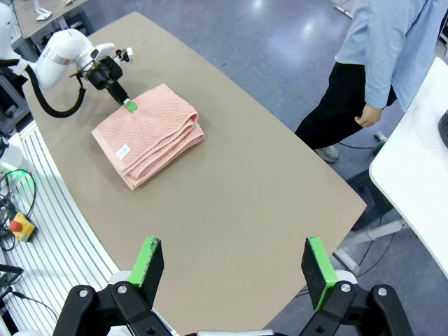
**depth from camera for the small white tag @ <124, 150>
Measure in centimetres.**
61.5 cm

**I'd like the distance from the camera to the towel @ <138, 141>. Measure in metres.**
0.624 m

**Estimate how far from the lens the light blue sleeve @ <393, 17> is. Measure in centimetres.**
48.8 cm

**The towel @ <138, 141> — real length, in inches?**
9.9 in

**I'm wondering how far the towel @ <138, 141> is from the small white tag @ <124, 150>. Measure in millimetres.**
42 mm

